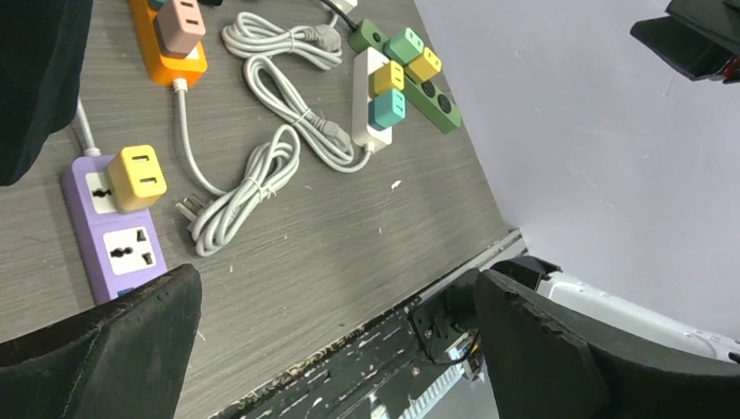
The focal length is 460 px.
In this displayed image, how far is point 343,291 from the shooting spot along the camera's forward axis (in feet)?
1.757

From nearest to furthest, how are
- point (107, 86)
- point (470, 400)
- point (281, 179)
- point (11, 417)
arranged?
point (11, 417) → point (107, 86) → point (281, 179) → point (470, 400)

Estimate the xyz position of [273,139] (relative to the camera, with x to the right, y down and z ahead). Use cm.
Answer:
(-10.4, -7.5, 48.9)

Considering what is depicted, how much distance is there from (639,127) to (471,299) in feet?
1.307

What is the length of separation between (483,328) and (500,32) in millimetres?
806

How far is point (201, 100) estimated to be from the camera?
18.62 inches

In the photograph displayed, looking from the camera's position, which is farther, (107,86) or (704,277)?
(704,277)

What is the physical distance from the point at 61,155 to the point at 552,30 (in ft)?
2.454

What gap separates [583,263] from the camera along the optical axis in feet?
2.813

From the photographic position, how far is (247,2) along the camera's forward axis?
0.565 m

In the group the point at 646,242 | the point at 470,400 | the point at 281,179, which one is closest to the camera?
the point at 281,179

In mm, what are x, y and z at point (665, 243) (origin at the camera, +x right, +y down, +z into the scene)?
(479, 56, 768)

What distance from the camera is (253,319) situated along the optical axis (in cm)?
44.0

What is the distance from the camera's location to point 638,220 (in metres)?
0.784

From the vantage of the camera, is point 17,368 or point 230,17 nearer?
point 17,368

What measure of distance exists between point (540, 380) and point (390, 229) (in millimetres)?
533

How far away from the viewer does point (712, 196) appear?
28.14 inches

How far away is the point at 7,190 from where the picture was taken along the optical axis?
1.065 ft

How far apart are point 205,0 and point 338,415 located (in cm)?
47.9

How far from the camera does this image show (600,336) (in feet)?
0.285

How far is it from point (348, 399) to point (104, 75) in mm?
404

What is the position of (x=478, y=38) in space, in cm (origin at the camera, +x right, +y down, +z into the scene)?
(19.8, -31.5, 86.1)

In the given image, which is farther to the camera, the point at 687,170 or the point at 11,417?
the point at 687,170
